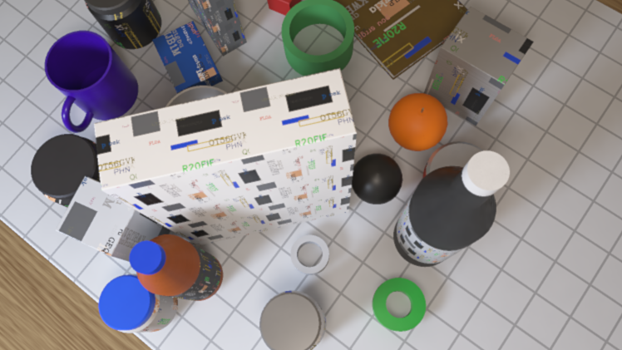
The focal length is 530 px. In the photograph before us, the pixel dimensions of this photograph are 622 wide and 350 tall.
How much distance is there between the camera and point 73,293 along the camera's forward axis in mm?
1353

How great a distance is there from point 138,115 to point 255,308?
0.330m

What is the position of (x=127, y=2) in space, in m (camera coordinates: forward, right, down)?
(0.677, -0.234, -0.219)

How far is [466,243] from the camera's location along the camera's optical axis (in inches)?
19.10

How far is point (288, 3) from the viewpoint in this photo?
0.736 meters

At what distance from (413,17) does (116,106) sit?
427 mm

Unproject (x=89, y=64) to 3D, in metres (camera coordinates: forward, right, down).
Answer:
(0.742, -0.310, -0.155)

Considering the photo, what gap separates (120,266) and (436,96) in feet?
1.539

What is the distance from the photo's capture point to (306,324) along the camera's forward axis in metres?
0.517

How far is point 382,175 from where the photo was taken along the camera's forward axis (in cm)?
63.5

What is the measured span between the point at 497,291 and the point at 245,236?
12.61 inches

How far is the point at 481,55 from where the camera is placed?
600 millimetres

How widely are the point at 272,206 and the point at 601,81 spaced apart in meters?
0.485

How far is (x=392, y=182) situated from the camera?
0.639m

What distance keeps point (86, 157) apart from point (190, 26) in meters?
0.243

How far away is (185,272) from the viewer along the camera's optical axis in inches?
20.86

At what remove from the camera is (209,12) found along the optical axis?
2.152 ft

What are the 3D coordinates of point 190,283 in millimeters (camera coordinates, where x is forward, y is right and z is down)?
(544, -124, 111)
